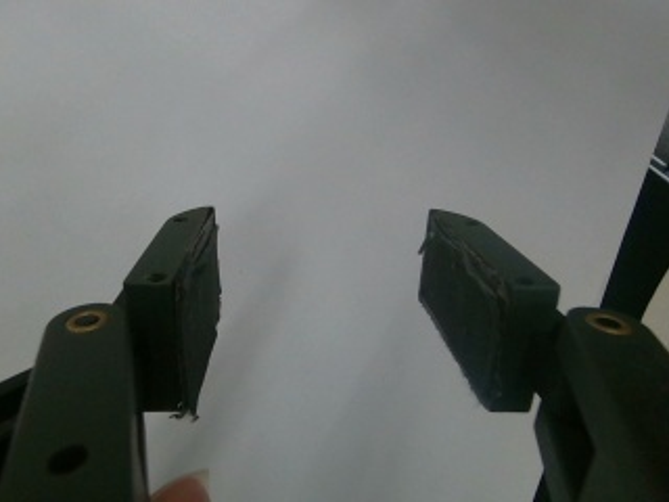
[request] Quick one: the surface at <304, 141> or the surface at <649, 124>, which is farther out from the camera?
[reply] the surface at <649, 124>
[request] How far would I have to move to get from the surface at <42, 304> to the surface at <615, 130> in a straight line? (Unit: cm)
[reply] Estimated: 27.6 cm.
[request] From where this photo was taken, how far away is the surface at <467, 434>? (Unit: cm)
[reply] 16.4 cm or so.
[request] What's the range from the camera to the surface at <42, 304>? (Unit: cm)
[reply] Estimated at 13.5 cm.
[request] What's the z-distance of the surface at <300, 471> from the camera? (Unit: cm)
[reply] Somewhere near 14.2 cm.
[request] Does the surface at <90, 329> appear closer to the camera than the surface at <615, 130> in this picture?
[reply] Yes
